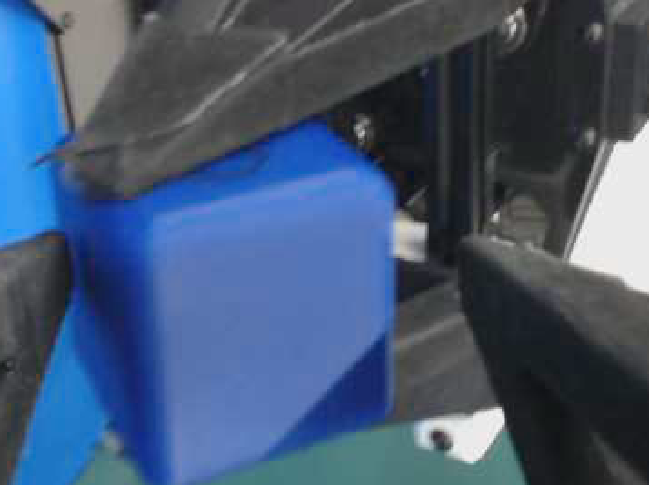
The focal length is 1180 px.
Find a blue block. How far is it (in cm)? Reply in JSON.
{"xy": [239, 282], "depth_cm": 14.8}
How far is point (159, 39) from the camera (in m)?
0.168
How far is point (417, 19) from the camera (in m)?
0.175
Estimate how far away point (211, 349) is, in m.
0.149
